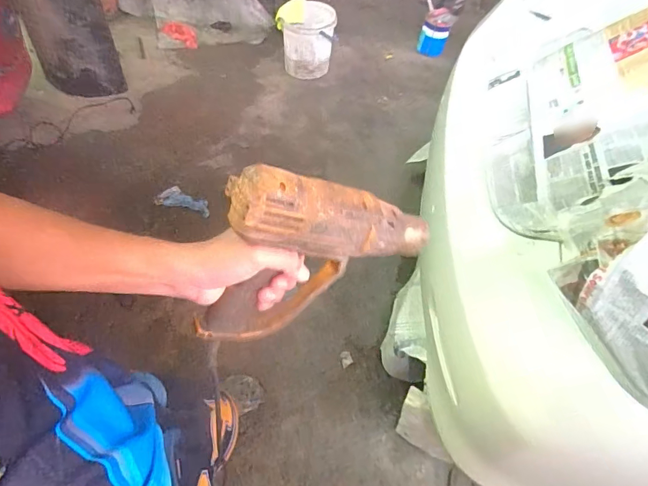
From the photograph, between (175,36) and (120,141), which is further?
(175,36)

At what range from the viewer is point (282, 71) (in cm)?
214.9

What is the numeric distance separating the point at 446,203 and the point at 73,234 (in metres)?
0.85

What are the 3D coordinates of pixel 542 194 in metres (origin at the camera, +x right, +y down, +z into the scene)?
(0.412, -0.092, 0.811)

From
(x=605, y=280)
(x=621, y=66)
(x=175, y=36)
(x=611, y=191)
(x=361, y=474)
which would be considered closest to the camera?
(x=605, y=280)

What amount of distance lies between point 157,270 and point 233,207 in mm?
94

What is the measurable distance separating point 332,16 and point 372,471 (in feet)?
6.32

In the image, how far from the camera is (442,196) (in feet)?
3.45

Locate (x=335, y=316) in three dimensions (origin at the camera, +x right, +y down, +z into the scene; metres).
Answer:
(0.035, 0.249, 1.426)

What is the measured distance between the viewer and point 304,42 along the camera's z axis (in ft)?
6.77

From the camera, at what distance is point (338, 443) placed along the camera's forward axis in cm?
124.1

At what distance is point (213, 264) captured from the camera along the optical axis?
386 millimetres

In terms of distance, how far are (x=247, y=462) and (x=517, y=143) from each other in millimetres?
1089

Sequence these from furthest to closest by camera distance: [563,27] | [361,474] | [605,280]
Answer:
[361,474] > [563,27] > [605,280]

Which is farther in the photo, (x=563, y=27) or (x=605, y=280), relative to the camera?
(x=563, y=27)

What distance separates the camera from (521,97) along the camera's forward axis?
102.9 cm

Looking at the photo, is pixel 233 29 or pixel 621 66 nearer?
pixel 621 66

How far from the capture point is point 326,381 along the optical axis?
1347 millimetres

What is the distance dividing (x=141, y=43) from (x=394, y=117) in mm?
1593

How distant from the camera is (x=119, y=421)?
0.33 m

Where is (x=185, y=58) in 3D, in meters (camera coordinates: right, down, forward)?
(-0.790, -1.044, 2.257)

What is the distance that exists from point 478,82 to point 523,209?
0.54m

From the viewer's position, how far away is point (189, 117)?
1.97 m
